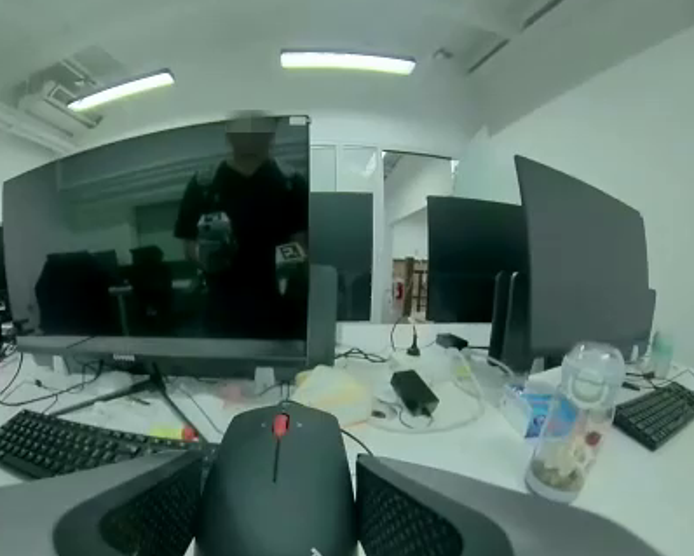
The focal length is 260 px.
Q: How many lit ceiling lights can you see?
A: There are two lit ceiling lights.
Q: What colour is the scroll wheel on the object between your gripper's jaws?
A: The scroll wheel is red.
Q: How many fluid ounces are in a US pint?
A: 16 fluid ounces
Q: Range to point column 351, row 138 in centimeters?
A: 285.2 centimeters.
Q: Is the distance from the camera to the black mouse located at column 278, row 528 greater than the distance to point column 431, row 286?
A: No.
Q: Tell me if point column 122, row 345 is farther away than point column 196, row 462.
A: Yes.
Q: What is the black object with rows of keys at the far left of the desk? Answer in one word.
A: Keyboard
